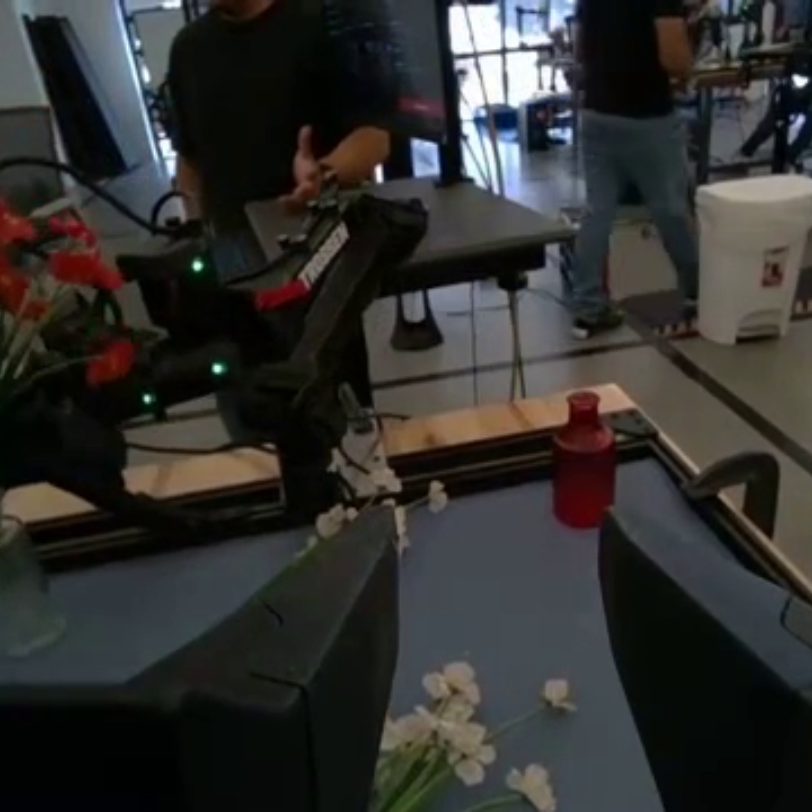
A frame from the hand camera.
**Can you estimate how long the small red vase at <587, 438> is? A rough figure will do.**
5 inches, roughly.

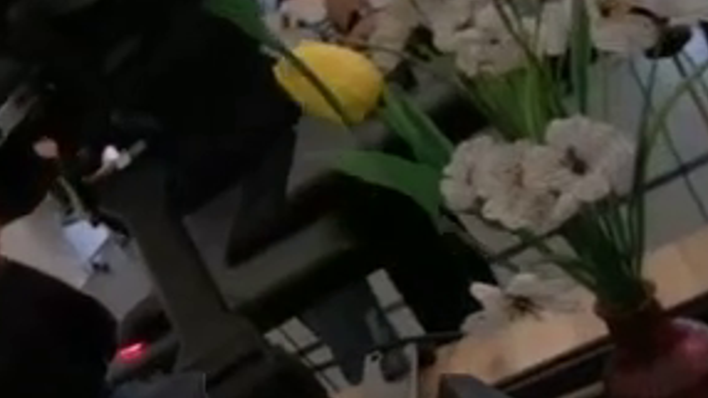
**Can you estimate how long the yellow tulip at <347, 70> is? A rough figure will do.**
2 inches, roughly.

